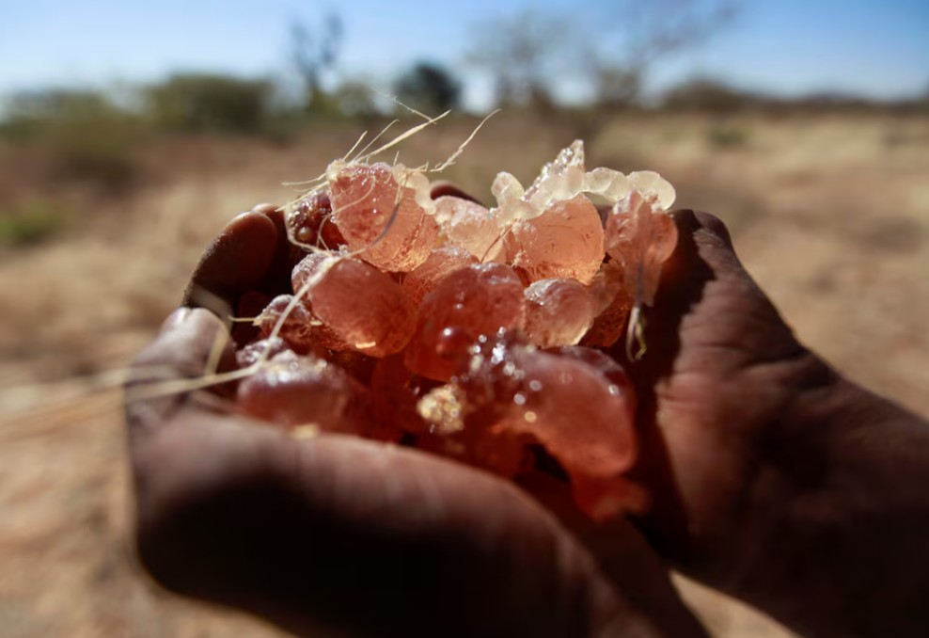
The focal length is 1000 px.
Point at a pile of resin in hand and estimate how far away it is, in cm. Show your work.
Pixel: (470, 319)
Endpoints: (244, 311), (636, 319)
Size in the image = sqrt((636 - 244)^2 + (319 - 311)^2) = 392 px
Real size ≈ 8.5 cm
Depth = focal length * real size / size in the image = 1000 * 8.5 / 392 = 21.7 cm
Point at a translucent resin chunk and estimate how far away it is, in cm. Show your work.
Pixel: (357, 303)
Endpoints: (300, 262), (408, 340)
Size in the image = sqrt((408 - 300)^2 + (340 - 262)^2) = 133 px
Real size ≈ 2.9 cm
Depth = focal length * real size / size in the image = 1000 * 2.9 / 133 = 21.8 cm
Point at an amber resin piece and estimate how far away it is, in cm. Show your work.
Pixel: (556, 414)
Endpoints: (471, 361), (640, 493)
Size in the image = sqrt((640 - 471)^2 + (493 - 361)^2) = 214 px
Real size ≈ 4.2 cm
Depth = focal length * real size / size in the image = 1000 * 4.2 / 214 = 19.6 cm
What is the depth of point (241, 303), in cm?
23.8
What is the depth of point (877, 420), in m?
0.218
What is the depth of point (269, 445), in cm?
16.8
